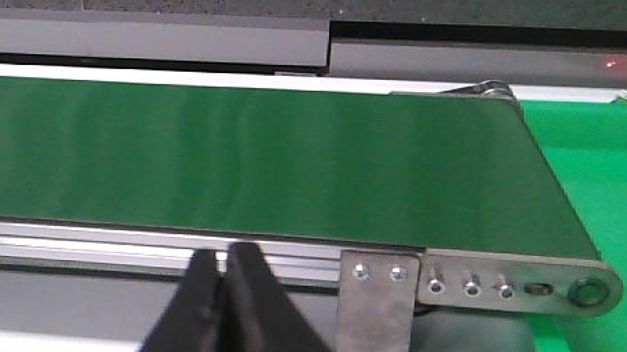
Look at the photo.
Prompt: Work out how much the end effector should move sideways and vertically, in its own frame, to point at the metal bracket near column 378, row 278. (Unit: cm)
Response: 6.6 cm to the right; 10.1 cm down

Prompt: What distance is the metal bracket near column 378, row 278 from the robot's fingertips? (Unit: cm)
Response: 19.6 cm

